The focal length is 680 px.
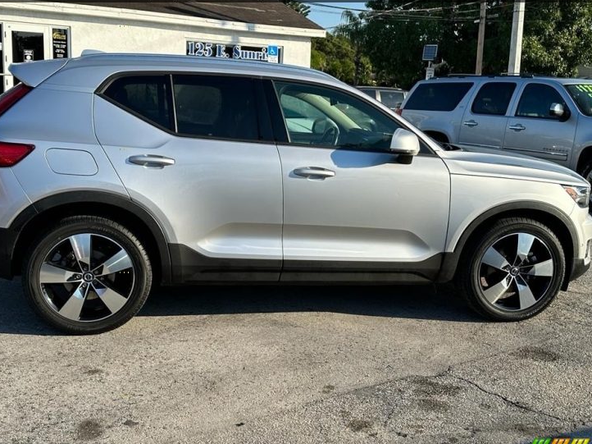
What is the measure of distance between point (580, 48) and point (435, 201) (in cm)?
2969

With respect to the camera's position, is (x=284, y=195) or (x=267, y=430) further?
(x=284, y=195)

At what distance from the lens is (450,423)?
11.9 feet

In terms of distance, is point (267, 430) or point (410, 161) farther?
point (410, 161)

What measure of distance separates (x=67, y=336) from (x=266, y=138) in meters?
1.91

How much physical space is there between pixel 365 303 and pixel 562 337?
1.50 metres

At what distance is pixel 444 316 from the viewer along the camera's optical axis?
17.3ft

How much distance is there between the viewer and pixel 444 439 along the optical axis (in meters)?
3.45

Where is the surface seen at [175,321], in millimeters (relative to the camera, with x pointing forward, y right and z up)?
(4945, -885, -726)

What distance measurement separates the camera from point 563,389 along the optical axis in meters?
4.07

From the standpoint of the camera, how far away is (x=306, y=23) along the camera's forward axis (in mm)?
21073

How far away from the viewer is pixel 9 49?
16.7 meters

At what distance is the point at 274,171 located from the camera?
459cm

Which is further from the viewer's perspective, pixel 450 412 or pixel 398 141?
pixel 398 141

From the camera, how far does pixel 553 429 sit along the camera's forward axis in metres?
3.60

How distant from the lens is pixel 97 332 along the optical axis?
4.58m

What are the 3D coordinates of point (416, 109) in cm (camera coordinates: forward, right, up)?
(1164, 205, 191)

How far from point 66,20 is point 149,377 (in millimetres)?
15460

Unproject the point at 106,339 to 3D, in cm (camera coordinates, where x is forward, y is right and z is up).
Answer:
(455, -128, -79)

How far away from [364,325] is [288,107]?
1678mm

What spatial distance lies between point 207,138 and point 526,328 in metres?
2.73
